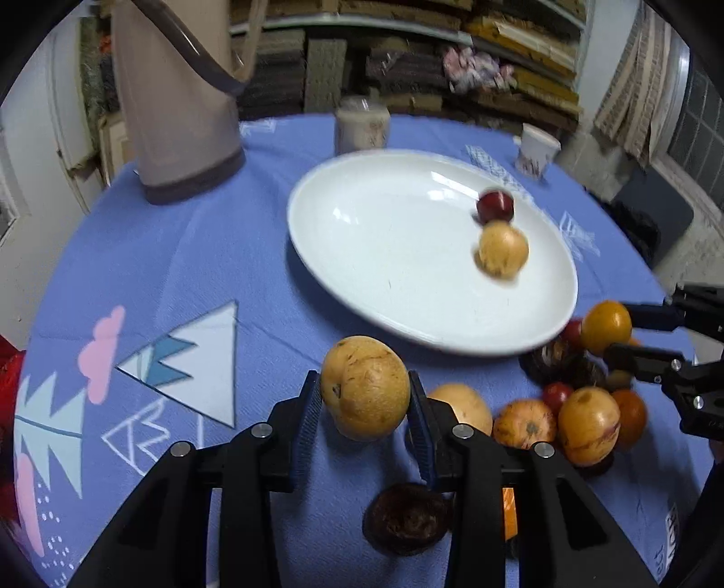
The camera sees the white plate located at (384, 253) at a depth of 218 millimeters.
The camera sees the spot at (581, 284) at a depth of 236 millimeters.
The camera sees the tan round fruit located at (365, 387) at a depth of 96 millimeters.
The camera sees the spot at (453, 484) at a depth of 64 millimeters.
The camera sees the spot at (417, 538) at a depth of 96 millimeters.
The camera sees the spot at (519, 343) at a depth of 143 millimeters.
